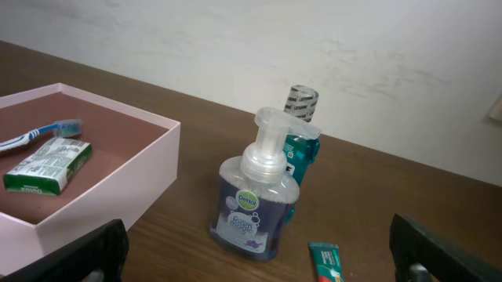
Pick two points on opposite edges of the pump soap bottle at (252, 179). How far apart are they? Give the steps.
True size ≈ 8.1 cm
Edge pixels: (220, 167), (297, 197)
Size in the image = √((297 - 220)² + (197 - 167)²) = 83 px
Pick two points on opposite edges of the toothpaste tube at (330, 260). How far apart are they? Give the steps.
True size ≈ 2.7 cm
Edge pixels: (316, 263), (339, 259)
Size in the image = √((339 - 316)² + (263 - 259)²) = 23 px
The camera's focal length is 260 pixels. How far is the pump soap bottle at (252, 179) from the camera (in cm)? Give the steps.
Depth = focal length × true size / size in the image = 260 × 8.1 / 83 = 25.4 cm
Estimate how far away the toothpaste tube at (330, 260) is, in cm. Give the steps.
Depth = focal length × true size / size in the image = 260 × 2.7 / 23 = 30.5 cm
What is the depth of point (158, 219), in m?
0.301
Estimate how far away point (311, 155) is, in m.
0.281
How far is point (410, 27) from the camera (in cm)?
49.7
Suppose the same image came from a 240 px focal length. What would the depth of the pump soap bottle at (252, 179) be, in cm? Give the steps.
Depth = focal length × true size / size in the image = 240 × 8.1 / 83 = 23.4 cm
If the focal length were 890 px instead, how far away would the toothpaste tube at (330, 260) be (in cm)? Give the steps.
Depth = focal length × true size / size in the image = 890 × 2.7 / 23 = 104.5 cm
